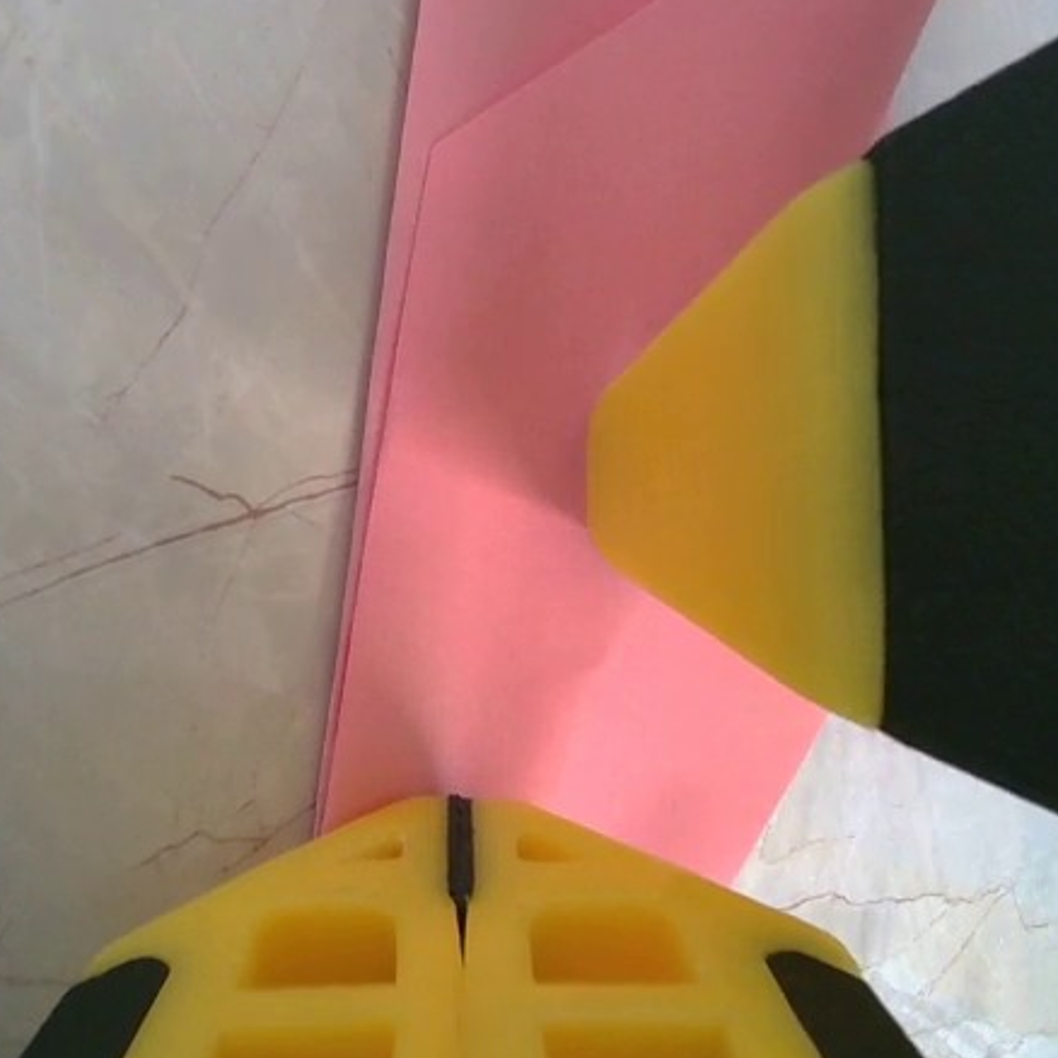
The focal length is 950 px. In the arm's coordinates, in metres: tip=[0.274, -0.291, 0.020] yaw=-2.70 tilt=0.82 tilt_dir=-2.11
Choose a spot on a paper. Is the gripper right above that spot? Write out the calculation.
Paper: at (520, 397)
Going straight down, the gripper lands at: (432, 838)
Gap right in the image: about 0.010 m
Gap up in the image: about 0.045 m
Image right, in the arm's axes = (cos(yaw), sin(yaw)) = (cos(-2.70), sin(-2.70)) = (-0.904, -0.427)
Image up, in the arm's axes = (-sin(yaw), cos(yaw)) = (0.427, -0.904)
Move = gap right * image right + gap up * image up = 0.010 * (-0.904, -0.427) + 0.045 * (0.427, -0.904) = (0.010, -0.045) m
Goal = tip + move = (0.274, -0.291) + (0.010, -0.045) = (0.284, -0.336) m
Distance to move = sqrt(0.010^2 + (-0.045)^2) = 0.046 m
Lined up (within 0.02 m)? 0.046 >= 0.02, so no
